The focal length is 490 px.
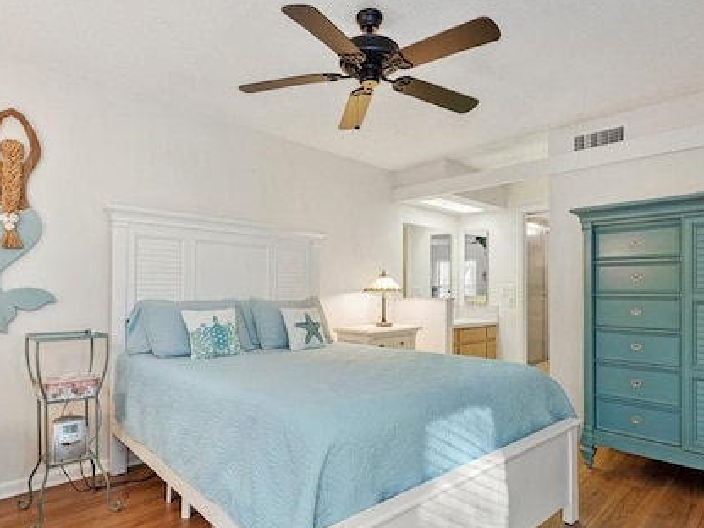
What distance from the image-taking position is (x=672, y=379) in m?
2.85

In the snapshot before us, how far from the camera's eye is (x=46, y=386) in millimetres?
2562

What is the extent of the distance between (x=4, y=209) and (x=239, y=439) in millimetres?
2048

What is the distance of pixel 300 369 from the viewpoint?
8.07 ft

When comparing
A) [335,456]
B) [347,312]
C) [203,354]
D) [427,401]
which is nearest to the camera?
[335,456]

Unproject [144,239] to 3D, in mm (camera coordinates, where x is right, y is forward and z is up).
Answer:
(-1371, 3292, 156)

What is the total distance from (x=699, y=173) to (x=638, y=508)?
2.17 meters

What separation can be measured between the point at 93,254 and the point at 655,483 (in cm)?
374

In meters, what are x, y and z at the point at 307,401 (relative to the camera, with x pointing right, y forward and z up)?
(-0.16, 1.79, -0.51)

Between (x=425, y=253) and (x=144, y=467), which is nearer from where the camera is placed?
(x=144, y=467)

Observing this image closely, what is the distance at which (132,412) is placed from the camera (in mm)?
2772

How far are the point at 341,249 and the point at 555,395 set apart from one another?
104 inches

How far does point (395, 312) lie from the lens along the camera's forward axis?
5.26 metres

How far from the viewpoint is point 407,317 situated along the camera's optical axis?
5.18 meters

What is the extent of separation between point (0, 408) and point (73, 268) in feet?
2.89

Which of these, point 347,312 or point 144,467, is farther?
point 347,312

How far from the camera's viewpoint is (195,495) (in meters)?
2.13

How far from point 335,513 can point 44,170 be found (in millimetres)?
2686

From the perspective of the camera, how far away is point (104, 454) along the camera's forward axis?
10.3 ft

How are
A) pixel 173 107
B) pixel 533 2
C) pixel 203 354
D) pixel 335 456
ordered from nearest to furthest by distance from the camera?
1. pixel 335 456
2. pixel 533 2
3. pixel 203 354
4. pixel 173 107

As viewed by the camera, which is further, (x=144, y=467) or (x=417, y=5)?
(x=144, y=467)

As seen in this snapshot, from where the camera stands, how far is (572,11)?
231cm

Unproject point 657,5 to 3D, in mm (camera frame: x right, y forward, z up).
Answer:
(1397, 2270, 1174)
